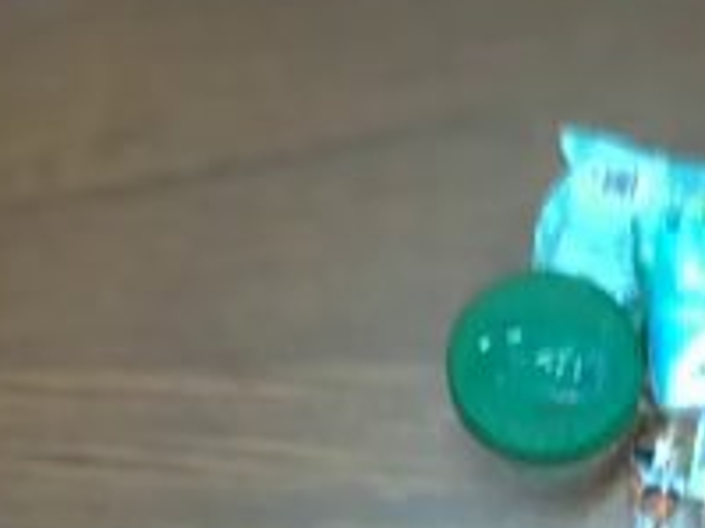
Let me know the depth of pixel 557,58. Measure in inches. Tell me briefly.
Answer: Roughly 20.4in.
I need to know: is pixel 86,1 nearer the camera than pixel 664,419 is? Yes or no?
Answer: No
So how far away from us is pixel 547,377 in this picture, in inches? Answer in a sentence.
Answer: Its depth is about 15.4in.
